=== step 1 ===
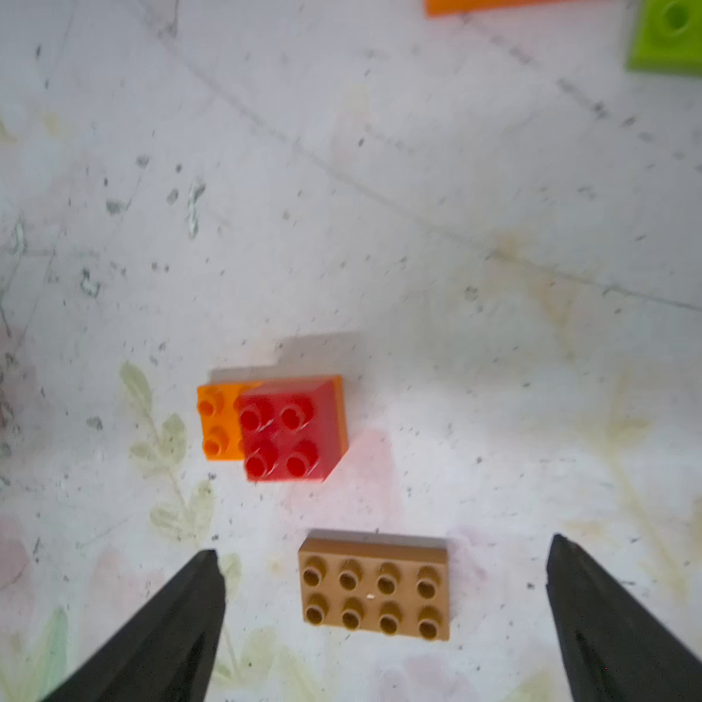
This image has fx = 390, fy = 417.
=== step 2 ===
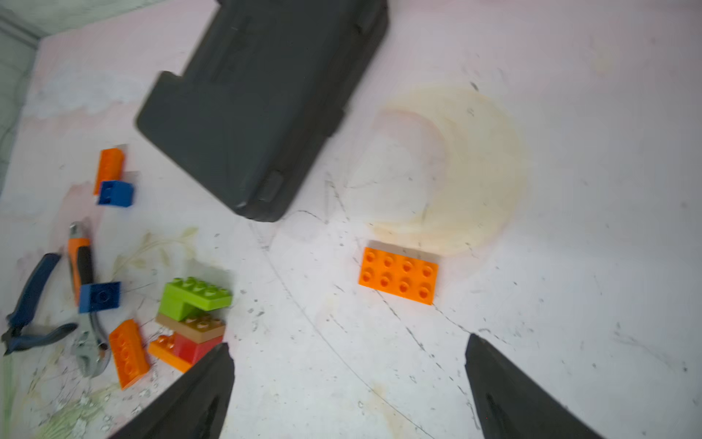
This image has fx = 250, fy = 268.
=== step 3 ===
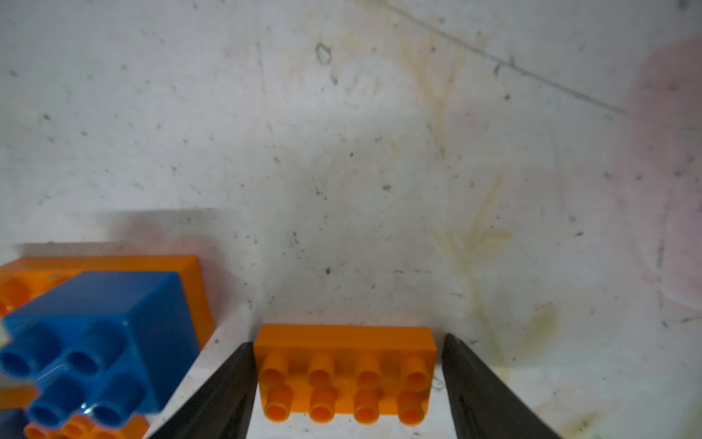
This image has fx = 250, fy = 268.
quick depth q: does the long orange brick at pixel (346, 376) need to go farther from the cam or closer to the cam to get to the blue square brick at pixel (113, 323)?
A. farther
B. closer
B
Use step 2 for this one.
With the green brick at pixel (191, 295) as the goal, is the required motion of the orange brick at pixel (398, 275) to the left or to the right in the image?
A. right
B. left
B
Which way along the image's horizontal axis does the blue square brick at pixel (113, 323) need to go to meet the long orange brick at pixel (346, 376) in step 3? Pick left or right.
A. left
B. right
B
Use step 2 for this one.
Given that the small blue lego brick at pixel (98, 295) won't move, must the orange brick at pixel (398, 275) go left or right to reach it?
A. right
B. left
B
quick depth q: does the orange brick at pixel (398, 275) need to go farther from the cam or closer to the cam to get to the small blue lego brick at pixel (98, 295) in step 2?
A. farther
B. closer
A
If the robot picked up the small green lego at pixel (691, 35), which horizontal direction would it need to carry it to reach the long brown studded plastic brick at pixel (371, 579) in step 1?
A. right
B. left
B
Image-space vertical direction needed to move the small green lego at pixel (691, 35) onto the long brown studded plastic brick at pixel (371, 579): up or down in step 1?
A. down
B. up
A
